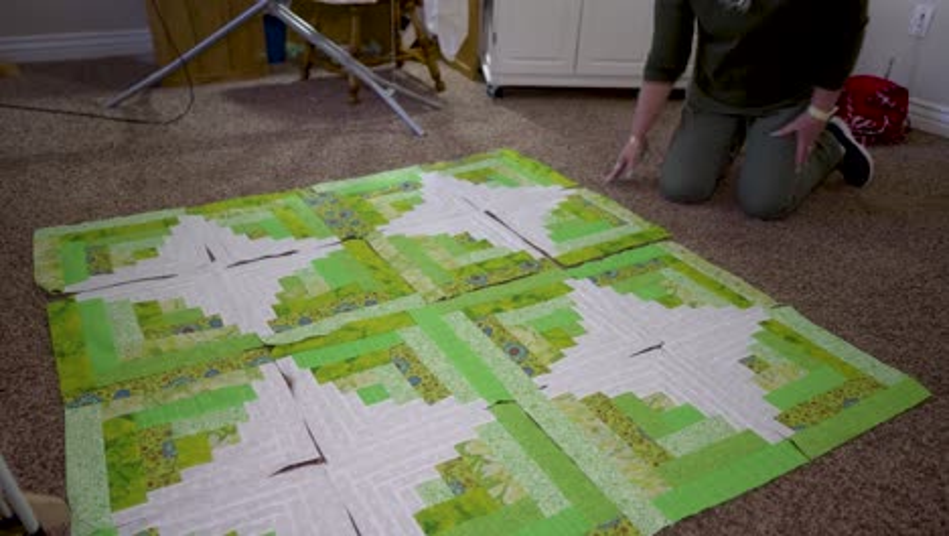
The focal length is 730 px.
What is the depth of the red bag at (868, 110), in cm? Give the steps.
Edges: (837, 111), (909, 111)
Real size ≈ 22.5 cm
Apparent size = 909 − 837 = 72 px
Depth = focal length × real size / apparent size = 730 × 22.5 / 72 = 228.1 cm
